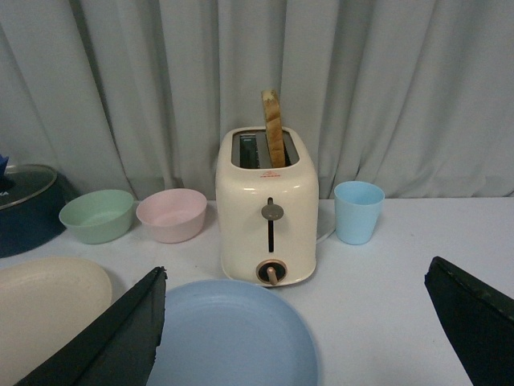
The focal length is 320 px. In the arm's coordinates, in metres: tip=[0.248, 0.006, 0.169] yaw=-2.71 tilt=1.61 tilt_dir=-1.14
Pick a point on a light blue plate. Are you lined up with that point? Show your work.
Light blue plate: at (229, 338)
Going straight down, the gripper lands: below the image
Gap right in the image ≈ -0.048 m
Gap up in the image ≈ 0.168 m
Image right, in the arm's axes = (cos(yaw), sin(yaw)) = (cos(-2.71), sin(-2.71)) = (-0.908, -0.418)
Image up, in the arm's axes = (-sin(yaw), cos(yaw)) = (0.418, -0.908)
Move = gap right × image right + gap up × image up = -0.048 × (-0.908, -0.418) + 0.168 × (0.418, -0.908) = (0.114, -0.132) m
Goal = tip + move = (0.248, 0.006) + (0.114, -0.132) = (0.362, -0.126) m
Length of the move = √(0.114² + (-0.132)²) = 0.174 m
Lined up (within 0.02 m)? 0.174 ≥ 0.02, so no
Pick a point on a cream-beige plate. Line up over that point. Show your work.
Cream-beige plate: at (48, 309)
Going straight down, the gripper lands: below the image
Gap right in the image ≈ -0.285 m
Gap up in the image ≈ 0.215 m
Image right, in the arm's axes = (cos(yaw), sin(yaw)) = (cos(-2.71), sin(-2.71)) = (-0.908, -0.418)
Image up, in the arm's axes = (-sin(yaw), cos(yaw)) = (0.418, -0.908)
Move = gap right × image right + gap up × image up = -0.285 × (-0.908, -0.418) + 0.215 × (0.418, -0.908) = (0.349, -0.076) m
Goal = tip + move = (0.248, 0.006) + (0.349, -0.076) = (0.597, -0.070) m
Length of the move = √(0.349² + (-0.076)²) = 0.357 m
Lined up before moving (within 0.02 m)? 0.357 ≥ 0.02, so no
